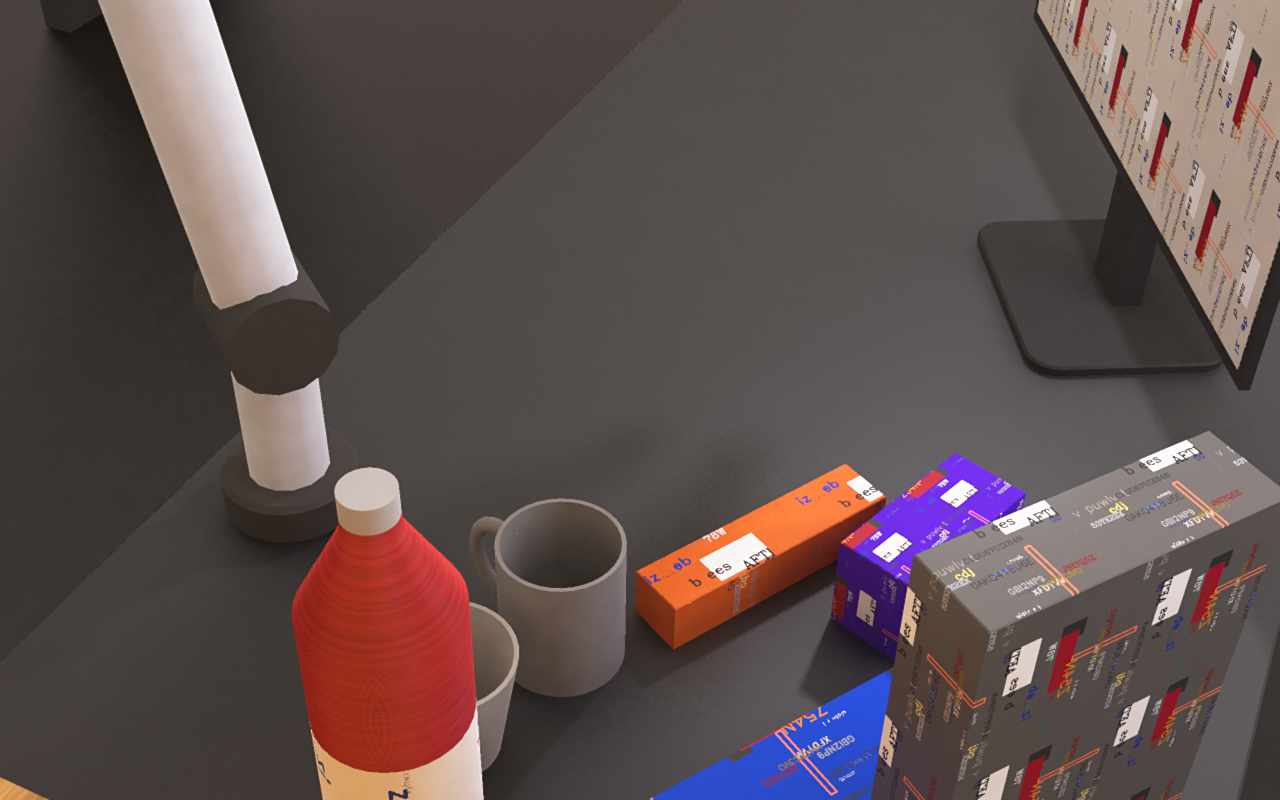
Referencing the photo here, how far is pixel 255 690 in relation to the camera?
1.069 metres

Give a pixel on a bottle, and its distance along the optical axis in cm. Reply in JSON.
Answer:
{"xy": [387, 656], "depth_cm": 78.0}

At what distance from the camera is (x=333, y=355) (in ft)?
3.601

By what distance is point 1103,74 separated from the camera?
1.377 metres

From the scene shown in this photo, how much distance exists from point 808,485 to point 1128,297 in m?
0.400

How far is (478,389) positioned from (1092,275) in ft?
1.814

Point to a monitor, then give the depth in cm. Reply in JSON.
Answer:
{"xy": [1175, 178], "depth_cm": 122.8}

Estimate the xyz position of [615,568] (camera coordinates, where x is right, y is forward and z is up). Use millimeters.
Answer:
(-15, 1022, -106)

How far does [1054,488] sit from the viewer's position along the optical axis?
48.60 inches

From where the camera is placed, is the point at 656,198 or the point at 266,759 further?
the point at 656,198

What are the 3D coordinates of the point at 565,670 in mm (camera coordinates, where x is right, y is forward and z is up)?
(-48, 1053, -175)

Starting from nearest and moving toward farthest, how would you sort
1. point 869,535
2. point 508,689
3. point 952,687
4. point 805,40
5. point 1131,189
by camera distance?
1. point 952,687
2. point 508,689
3. point 869,535
4. point 1131,189
5. point 805,40

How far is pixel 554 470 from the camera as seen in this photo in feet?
4.070

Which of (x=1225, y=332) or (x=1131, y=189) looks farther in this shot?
(x=1131, y=189)

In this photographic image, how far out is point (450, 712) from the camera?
32.48 inches

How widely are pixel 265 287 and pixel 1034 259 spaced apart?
0.718m

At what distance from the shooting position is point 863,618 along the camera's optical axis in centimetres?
110.1

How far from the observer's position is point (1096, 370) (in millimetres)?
1337

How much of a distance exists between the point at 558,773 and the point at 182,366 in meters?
1.699
